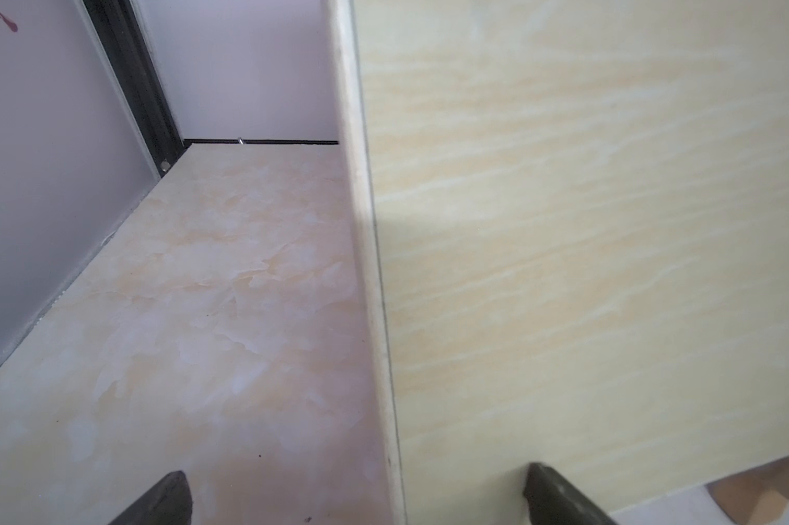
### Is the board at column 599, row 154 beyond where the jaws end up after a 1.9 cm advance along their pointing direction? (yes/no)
no

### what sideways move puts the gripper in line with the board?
right 4.7 cm

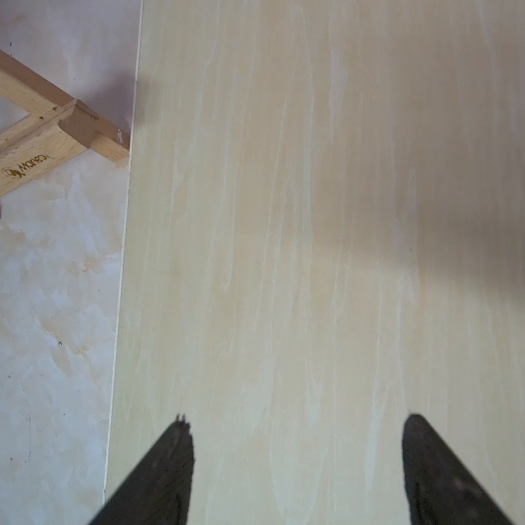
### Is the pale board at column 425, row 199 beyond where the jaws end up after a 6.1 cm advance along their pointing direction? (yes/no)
yes

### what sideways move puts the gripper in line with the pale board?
right 6.1 cm

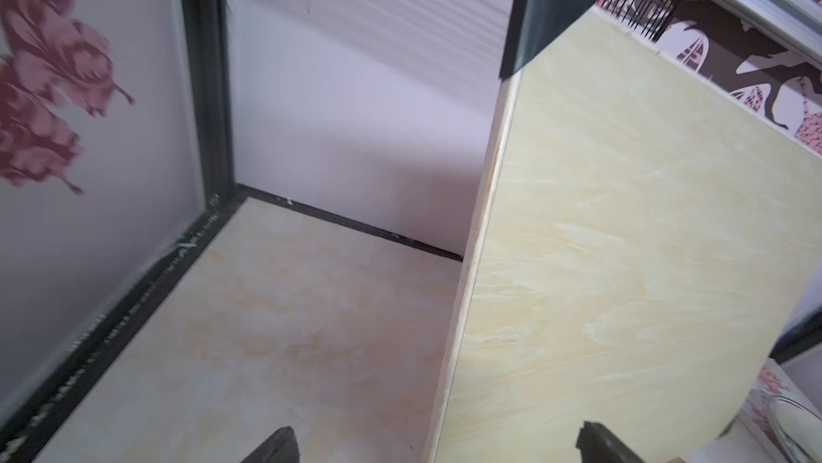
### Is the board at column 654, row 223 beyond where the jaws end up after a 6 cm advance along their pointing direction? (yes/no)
yes

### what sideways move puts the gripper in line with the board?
right 12.6 cm

